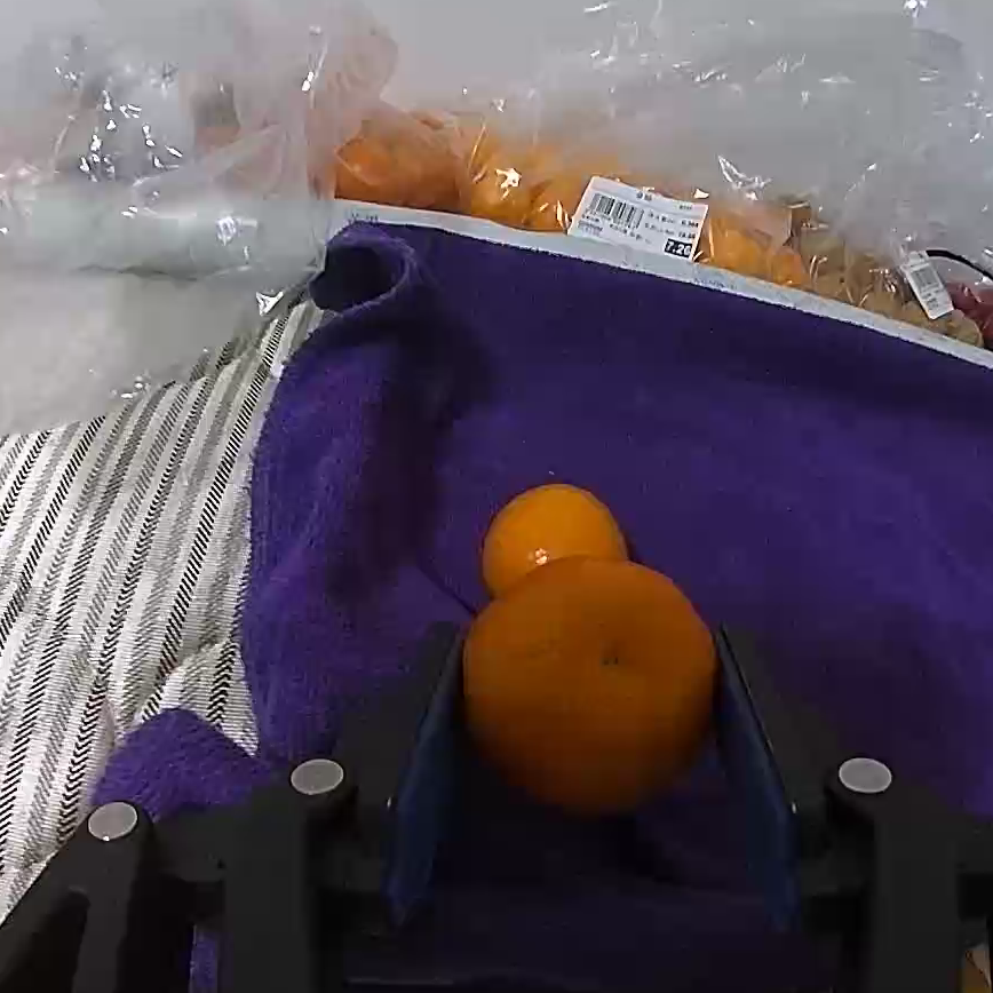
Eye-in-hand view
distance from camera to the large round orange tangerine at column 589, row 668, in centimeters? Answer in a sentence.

The distance between the lens and the large round orange tangerine at column 589, row 668 is 9.7 cm.

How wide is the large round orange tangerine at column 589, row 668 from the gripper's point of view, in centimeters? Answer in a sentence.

From the image, the width of the large round orange tangerine at column 589, row 668 is estimated at 3.9 cm.

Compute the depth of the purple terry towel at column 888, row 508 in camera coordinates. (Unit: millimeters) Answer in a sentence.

Along the camera's viewing axis, the purple terry towel at column 888, row 508 is 228 mm out.

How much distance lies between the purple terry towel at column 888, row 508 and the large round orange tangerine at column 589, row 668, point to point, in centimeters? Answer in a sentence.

The segment joining the purple terry towel at column 888, row 508 and the large round orange tangerine at column 589, row 668 has a length of 16.8 cm.

